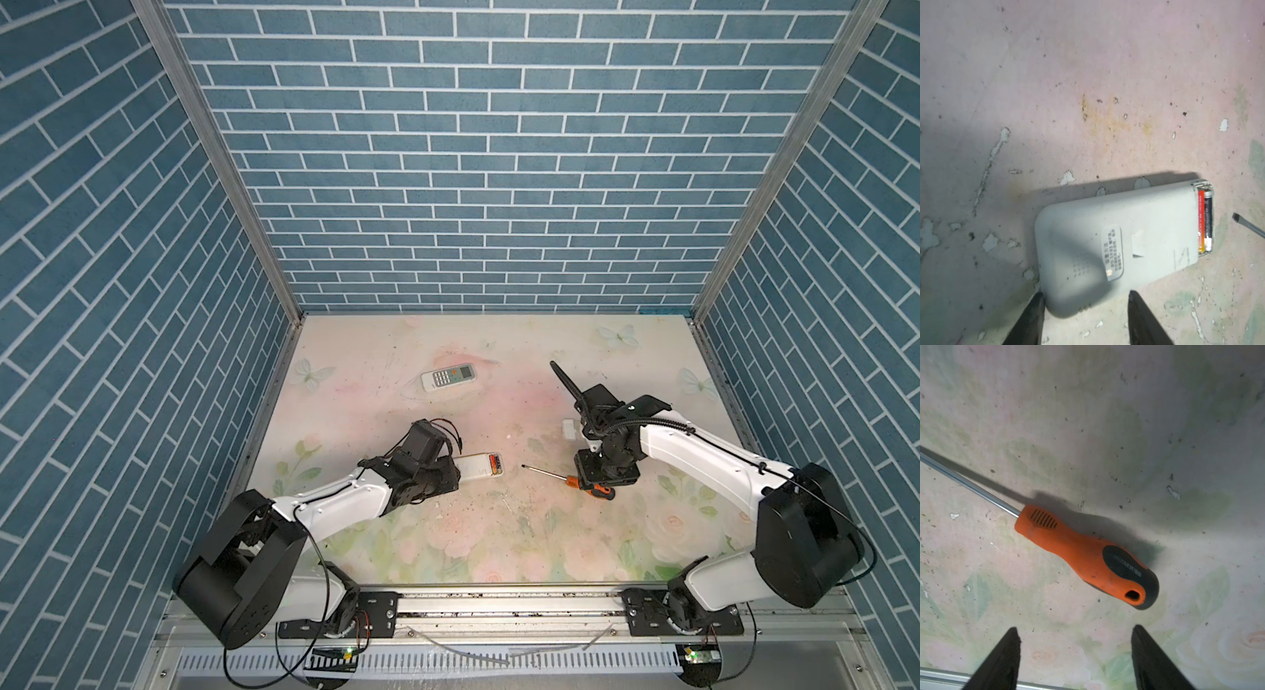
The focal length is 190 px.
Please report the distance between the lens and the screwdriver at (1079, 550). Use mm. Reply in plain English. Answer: I'd estimate 118 millimeters.
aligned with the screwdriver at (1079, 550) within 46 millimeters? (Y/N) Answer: Y
